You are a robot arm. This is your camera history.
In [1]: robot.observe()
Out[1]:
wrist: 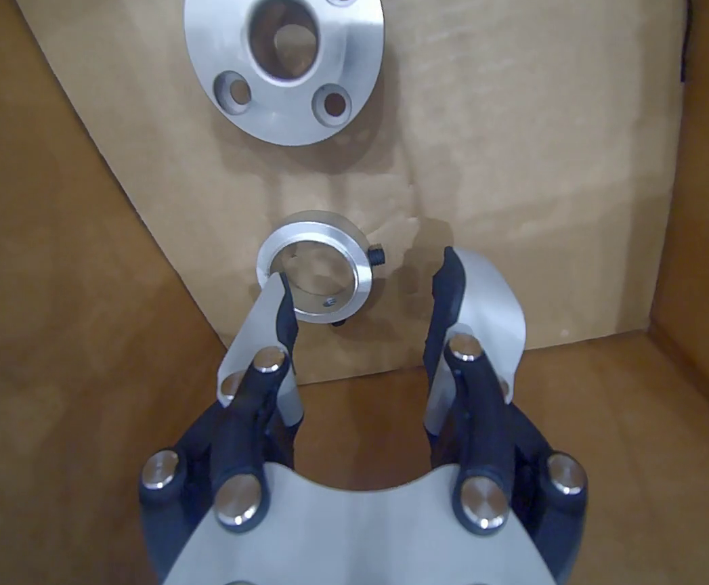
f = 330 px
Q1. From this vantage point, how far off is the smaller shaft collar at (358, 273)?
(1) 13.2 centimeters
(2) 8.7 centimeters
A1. 1

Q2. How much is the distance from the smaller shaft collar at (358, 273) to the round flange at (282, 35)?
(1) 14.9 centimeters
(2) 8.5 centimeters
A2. 2

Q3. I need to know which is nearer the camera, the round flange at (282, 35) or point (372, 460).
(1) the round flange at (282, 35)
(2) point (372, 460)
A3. 1

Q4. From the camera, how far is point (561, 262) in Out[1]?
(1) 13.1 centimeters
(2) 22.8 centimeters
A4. 1

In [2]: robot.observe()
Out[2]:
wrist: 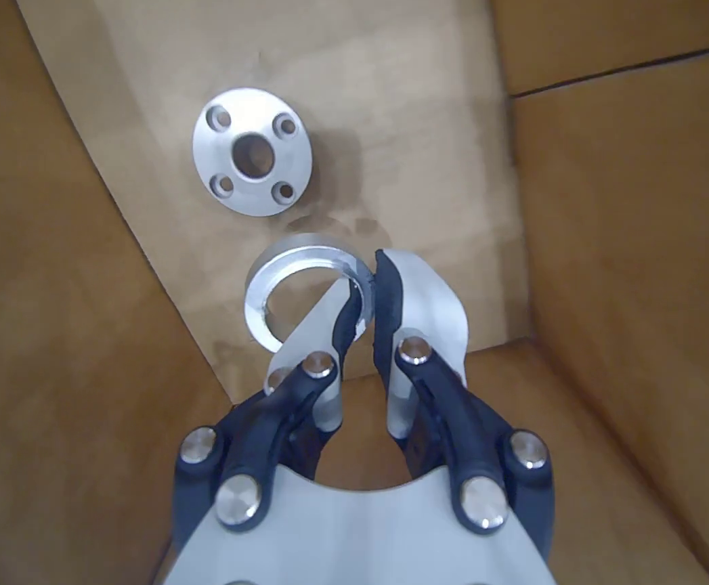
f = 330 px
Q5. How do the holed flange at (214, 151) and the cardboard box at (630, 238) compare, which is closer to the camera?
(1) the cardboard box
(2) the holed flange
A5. 1

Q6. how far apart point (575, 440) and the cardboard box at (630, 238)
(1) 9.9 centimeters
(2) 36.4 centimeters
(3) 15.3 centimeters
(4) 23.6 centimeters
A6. 1

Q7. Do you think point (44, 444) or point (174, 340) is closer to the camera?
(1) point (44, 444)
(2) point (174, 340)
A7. 1

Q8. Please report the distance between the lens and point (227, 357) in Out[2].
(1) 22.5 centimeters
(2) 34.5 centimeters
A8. 1

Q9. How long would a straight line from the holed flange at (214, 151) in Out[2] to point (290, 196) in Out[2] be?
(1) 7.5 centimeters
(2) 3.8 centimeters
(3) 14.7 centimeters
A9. 2

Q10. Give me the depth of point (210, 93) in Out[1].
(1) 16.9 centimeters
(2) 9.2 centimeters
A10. 2

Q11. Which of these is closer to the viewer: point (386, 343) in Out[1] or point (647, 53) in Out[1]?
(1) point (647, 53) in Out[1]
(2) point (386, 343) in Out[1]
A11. 1

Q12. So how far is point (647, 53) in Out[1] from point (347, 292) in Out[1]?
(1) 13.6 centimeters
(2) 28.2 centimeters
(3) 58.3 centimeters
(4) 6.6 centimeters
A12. 1

